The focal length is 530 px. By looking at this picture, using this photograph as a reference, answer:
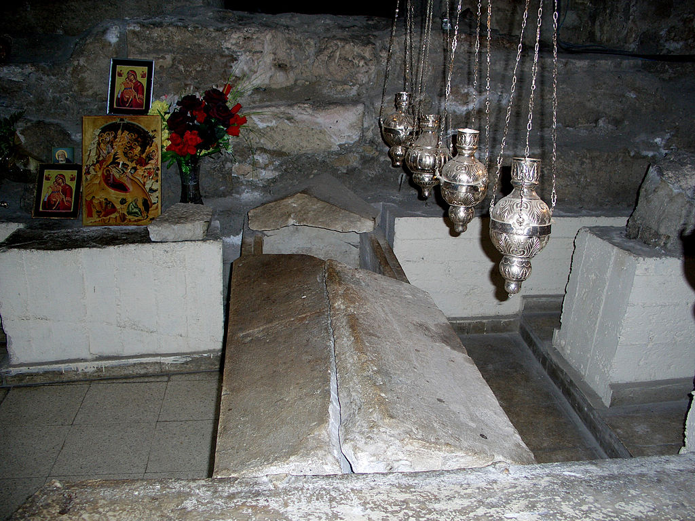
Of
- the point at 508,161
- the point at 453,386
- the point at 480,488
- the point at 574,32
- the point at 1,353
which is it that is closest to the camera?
the point at 480,488

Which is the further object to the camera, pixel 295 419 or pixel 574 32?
pixel 574 32

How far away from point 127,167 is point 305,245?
4.19 ft

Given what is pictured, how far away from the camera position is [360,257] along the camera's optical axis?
378 centimetres

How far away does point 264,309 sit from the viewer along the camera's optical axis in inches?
90.7

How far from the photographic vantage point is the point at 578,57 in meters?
4.17

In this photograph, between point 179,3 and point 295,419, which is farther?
point 179,3

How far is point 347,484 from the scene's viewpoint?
138 cm

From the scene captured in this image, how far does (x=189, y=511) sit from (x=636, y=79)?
14.6 feet

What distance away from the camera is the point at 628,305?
2.76 meters

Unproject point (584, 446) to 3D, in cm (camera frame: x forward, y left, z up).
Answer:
(279, -126, -99)

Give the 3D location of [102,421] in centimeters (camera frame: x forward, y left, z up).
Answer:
(283, 132, -87)

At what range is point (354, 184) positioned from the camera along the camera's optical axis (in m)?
4.09

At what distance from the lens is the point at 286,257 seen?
281 cm

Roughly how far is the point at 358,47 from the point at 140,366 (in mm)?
2693

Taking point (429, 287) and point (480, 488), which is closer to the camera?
point (480, 488)

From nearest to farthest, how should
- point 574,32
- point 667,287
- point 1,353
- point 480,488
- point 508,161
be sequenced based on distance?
point 480,488 → point 667,287 → point 1,353 → point 508,161 → point 574,32

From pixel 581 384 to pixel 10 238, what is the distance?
339cm

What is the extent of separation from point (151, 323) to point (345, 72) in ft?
7.45

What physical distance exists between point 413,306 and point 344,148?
6.44 feet

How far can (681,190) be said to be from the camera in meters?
2.74

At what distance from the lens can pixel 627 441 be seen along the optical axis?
2.61 m

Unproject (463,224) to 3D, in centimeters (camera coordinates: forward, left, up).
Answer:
(198, -44, 13)
